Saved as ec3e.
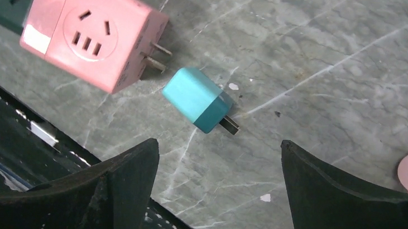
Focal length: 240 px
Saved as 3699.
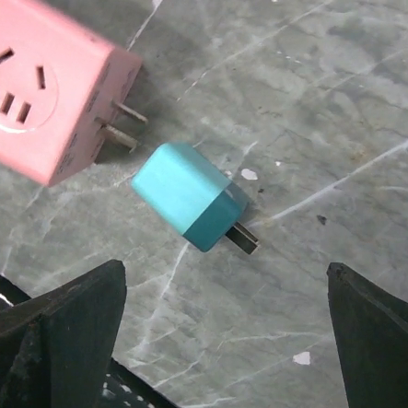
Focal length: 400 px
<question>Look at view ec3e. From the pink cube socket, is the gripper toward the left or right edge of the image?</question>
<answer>right</answer>
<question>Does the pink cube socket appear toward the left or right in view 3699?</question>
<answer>left</answer>
